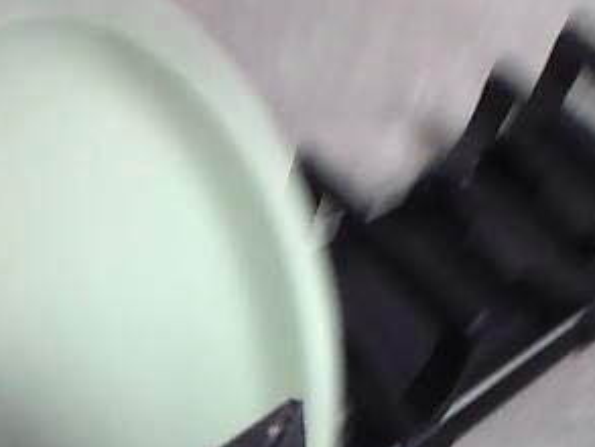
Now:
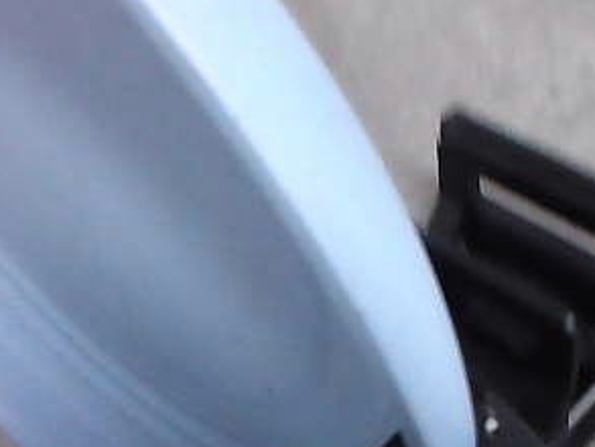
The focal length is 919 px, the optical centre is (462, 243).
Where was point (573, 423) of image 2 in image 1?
out of view
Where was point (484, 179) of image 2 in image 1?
[580, 87]
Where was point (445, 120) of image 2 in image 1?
[562, 30]
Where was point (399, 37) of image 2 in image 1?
out of view
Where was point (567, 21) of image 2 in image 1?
out of view
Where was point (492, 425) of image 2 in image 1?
on the gripper
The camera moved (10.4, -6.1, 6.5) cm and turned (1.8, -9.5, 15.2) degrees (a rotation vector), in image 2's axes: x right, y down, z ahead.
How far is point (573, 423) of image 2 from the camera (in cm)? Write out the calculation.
Match in image 1: out of view, so can't triangulate
Depth by eye ≈ 33.9 cm
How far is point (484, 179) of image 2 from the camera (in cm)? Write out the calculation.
Match in image 1: (580, 87)
Lens distortion: small
With the camera's turn undone = (580, 87) rotated by (-1.8, 9.5, -15.2) degrees = (694, 65)
Parallax in x = 694 − 484 = 210 px
Pixels from centre = 694 − 462 = 232 px
Depth = (focal length × move right − pixels from centre × move ahead) / parallax = (919 × 10.4 − 232 × 6.5) / 210 = (9557.6 − 1508) / 210 = 8049.6 / 210 = 38.3 cm
